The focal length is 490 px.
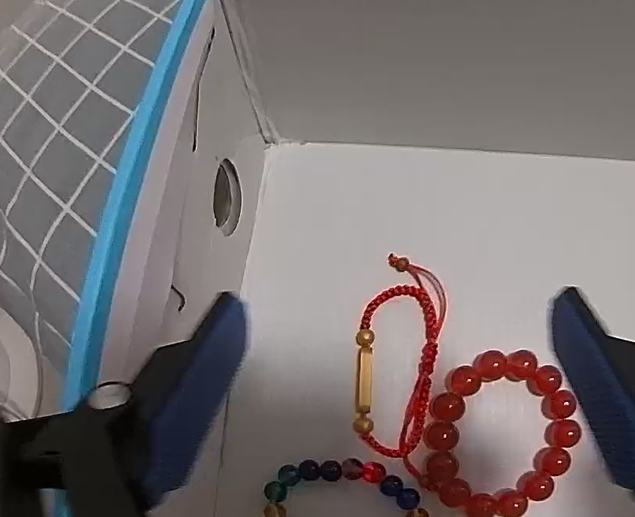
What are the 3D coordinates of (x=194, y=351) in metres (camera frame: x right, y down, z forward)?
(-0.024, 0.018, 0.092)

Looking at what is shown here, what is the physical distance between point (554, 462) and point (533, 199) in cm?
13.6

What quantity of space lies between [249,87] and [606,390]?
20.1cm

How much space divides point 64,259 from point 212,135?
140mm

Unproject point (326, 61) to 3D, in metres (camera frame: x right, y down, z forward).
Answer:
(0.002, -0.087, 0.203)

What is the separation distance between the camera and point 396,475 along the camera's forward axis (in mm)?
197

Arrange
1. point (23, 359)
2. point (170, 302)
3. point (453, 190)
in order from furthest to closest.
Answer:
point (23, 359), point (453, 190), point (170, 302)

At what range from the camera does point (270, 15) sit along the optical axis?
0.593 ft

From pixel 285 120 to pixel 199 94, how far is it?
84mm

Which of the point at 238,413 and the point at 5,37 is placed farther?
the point at 5,37

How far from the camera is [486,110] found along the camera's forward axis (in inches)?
8.64

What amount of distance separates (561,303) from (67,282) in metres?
0.26

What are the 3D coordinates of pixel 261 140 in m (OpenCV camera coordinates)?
(-0.031, -0.063, 0.258)

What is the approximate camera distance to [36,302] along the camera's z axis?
26.8 centimetres

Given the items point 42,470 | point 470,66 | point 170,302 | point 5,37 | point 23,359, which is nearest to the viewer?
point 42,470

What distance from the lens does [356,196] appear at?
24.9 cm

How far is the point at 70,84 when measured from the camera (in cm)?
30.1

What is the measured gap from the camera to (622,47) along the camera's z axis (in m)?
0.17

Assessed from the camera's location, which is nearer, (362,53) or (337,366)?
(362,53)

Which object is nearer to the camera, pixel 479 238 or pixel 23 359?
pixel 479 238

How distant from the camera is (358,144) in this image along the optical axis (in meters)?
0.26

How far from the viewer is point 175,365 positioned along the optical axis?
0.289 ft

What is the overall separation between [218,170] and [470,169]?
0.438ft
